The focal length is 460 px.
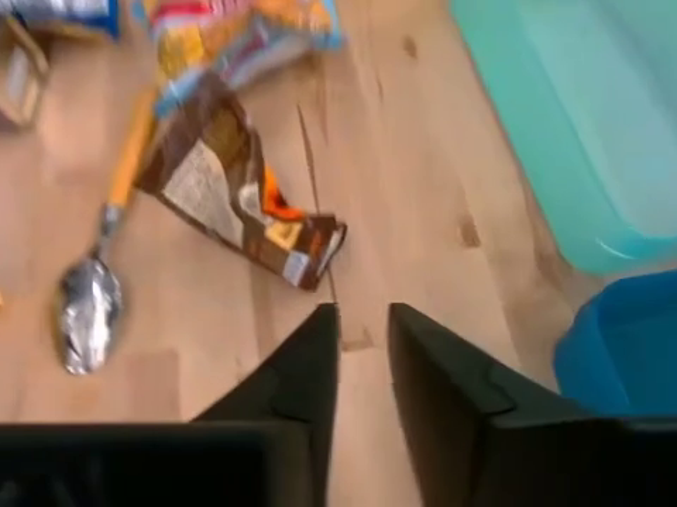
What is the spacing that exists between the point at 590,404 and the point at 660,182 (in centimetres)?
15.2

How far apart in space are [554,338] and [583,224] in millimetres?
68

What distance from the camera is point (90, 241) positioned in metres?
0.276

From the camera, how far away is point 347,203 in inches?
10.84

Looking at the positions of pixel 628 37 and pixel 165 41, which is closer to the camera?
pixel 165 41

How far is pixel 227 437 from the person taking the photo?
3.5 cm

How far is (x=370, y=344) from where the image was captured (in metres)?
0.244

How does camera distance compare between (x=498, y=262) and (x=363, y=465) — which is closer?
(x=363, y=465)

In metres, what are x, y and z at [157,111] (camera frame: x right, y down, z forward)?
(-0.110, -0.086, 0.275)

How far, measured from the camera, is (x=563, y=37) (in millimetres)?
311

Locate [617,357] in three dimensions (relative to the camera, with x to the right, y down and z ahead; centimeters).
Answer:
(13.9, 5.2, 23.1)

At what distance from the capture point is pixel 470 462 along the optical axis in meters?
0.070

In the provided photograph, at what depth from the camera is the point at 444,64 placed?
30.9 cm

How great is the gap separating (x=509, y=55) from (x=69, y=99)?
0.306 m

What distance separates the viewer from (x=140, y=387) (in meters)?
0.242

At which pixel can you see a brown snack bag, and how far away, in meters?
(237, 204), 0.230 meters

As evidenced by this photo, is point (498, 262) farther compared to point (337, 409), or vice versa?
point (498, 262)

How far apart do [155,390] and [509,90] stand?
10.99 inches
